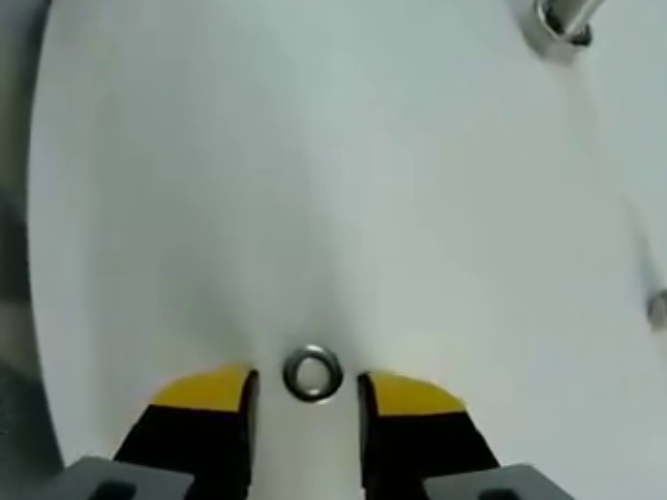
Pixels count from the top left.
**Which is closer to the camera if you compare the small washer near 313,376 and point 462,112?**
The small washer near 313,376.

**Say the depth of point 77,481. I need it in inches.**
2.0in.

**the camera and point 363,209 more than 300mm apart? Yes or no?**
No.

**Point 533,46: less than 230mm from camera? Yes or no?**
Yes.

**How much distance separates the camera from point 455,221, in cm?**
13.9cm.

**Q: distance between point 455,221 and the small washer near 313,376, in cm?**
7.1cm.

